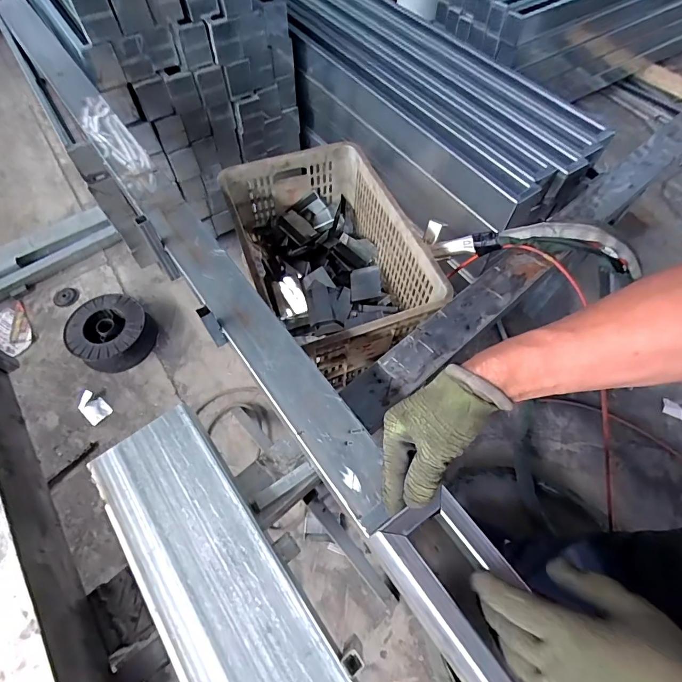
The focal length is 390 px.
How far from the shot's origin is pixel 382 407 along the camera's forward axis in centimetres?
63.1

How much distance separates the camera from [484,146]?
36.45 inches

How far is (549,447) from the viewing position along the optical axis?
1.254m

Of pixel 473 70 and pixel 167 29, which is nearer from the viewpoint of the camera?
pixel 167 29

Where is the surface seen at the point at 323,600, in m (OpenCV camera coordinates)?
(-0.046, 0.684, 1.026)

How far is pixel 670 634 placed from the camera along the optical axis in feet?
0.857

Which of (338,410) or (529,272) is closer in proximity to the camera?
(338,410)

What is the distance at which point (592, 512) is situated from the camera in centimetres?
112.3

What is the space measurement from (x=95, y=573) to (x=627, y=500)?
1.529m

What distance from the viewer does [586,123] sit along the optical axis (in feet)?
3.168

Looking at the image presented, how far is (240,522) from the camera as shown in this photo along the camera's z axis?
495 mm

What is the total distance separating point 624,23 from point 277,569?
2509mm

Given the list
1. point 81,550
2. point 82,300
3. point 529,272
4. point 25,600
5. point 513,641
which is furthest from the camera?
point 82,300

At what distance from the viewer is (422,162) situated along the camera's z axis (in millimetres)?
1026

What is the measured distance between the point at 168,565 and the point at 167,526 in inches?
1.73

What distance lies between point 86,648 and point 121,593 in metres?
0.062

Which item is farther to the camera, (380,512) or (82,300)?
(82,300)

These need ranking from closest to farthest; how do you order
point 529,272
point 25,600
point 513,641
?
point 513,641
point 25,600
point 529,272

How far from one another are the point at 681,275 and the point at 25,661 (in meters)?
0.702

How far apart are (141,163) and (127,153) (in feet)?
0.155

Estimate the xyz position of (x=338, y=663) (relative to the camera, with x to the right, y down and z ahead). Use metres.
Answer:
(-0.003, 0.351, 0.423)

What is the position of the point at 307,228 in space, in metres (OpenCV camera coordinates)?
(-0.087, -0.293, 1.018)

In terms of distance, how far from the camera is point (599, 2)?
158.5 cm
